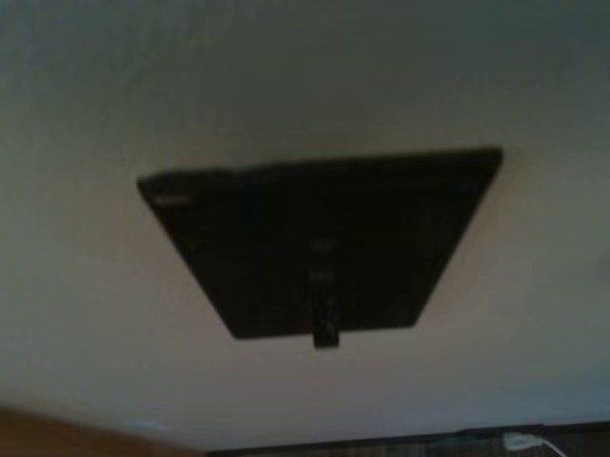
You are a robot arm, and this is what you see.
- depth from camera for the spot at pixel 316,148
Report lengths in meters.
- 0.098 meters
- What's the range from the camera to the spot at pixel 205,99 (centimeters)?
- 8.5 centimeters
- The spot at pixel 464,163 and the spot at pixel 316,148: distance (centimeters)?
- 2.7 centimeters
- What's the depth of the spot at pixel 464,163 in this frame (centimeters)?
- 10.2 centimeters
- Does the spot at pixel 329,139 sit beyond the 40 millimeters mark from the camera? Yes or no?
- Yes
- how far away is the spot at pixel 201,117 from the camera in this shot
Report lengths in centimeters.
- 8.9 centimeters
